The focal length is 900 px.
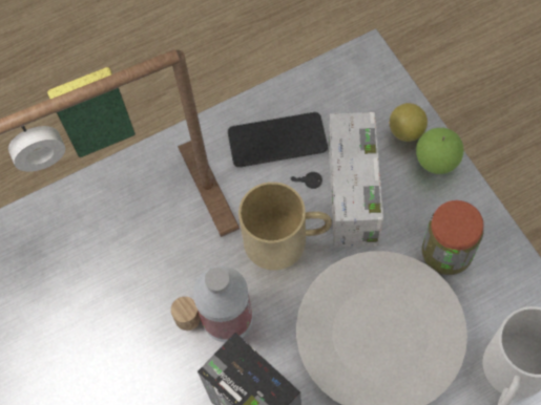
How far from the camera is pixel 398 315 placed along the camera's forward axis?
123.2 centimetres

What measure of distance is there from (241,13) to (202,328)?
121.2cm

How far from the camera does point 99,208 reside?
132.2cm

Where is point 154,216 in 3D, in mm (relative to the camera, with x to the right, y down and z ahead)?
(-167, 21, 1313)

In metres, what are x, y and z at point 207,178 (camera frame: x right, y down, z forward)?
(-0.089, -0.033, 1.283)

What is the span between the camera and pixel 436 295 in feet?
4.035

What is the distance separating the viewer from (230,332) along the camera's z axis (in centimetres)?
118.8

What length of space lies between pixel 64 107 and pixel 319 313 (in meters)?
0.454

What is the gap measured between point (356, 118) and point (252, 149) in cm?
17.3

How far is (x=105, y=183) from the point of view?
133.9cm

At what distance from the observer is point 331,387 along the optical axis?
3.867 feet

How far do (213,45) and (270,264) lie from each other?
3.580 feet

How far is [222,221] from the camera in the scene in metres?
1.292

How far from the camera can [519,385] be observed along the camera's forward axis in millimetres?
1092

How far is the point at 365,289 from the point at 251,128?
301 mm

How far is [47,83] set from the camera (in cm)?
219.8

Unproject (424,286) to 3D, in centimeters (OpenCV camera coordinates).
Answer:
(21.2, 11.6, 123.7)

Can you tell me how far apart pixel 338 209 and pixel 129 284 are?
12.38 inches
